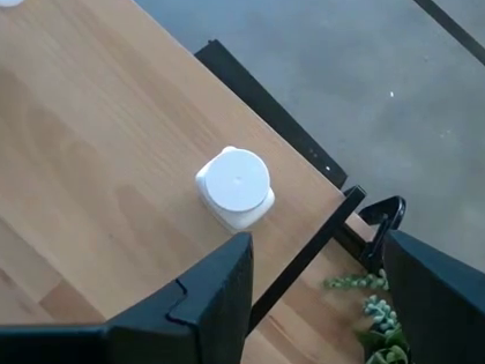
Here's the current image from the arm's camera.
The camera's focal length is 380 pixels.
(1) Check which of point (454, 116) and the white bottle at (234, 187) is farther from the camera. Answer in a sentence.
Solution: For point (454, 116) versus the white bottle at (234, 187), the deeper object is point (454, 116).
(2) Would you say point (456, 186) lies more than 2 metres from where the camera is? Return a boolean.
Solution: false
